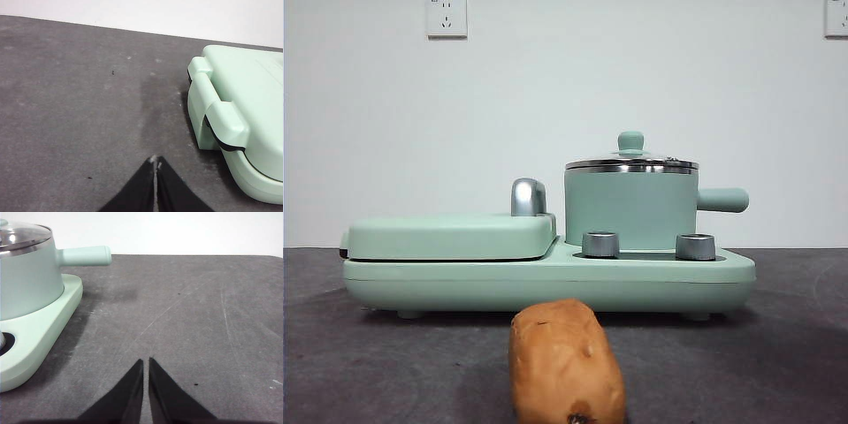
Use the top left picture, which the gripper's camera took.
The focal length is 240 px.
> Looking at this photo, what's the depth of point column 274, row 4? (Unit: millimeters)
It's 668 mm away.
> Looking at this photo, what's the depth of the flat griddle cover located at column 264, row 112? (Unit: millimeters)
It's 229 mm away.
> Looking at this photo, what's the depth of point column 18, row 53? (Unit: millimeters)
It's 481 mm away.
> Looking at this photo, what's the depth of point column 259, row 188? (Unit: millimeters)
It's 210 mm away.
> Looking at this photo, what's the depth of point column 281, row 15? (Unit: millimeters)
It's 683 mm away.
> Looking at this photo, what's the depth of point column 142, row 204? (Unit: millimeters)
It's 82 mm away.
